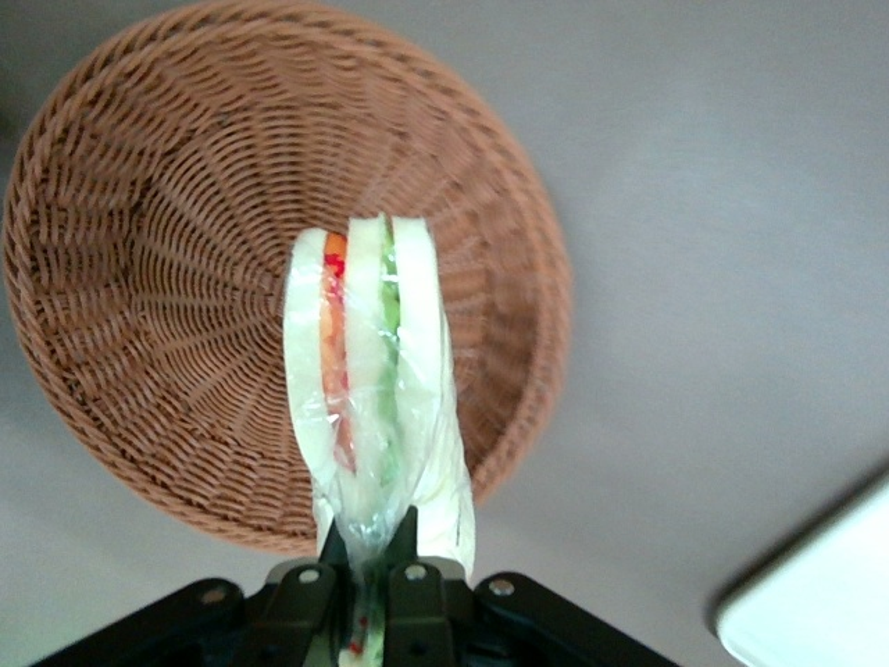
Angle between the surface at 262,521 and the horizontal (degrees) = 57
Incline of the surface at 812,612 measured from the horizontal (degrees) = 1
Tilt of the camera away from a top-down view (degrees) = 19
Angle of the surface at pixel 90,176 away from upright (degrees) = 33
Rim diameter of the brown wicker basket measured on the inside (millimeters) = 267
